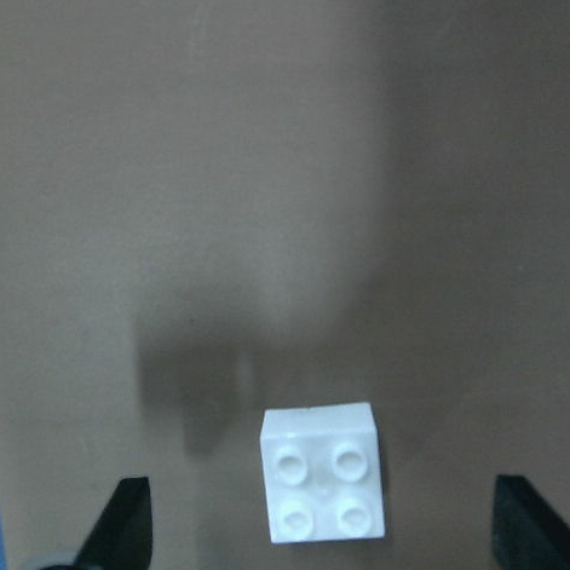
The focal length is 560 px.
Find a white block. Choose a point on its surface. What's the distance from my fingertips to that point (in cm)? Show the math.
Where the fingertips would meet: at (324, 483), depth: about 16.0 cm
White block: at (320, 449), depth: about 15.9 cm
Forward = object depth - fingertip depth = 15.9 - 16.0 = -0.1 cm
Right of the fingertips: about -0.1 cm
Down from the fingertips: about -1.0 cm
Distance = sqrt(forward^2 + right^2 + down^2) = sqrt((-0.1)^2 + (-0.1)^2 + (-1.0)^2) = 1.0 cm
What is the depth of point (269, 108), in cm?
16.3
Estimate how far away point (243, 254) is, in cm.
16.9
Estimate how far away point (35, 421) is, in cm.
18.1
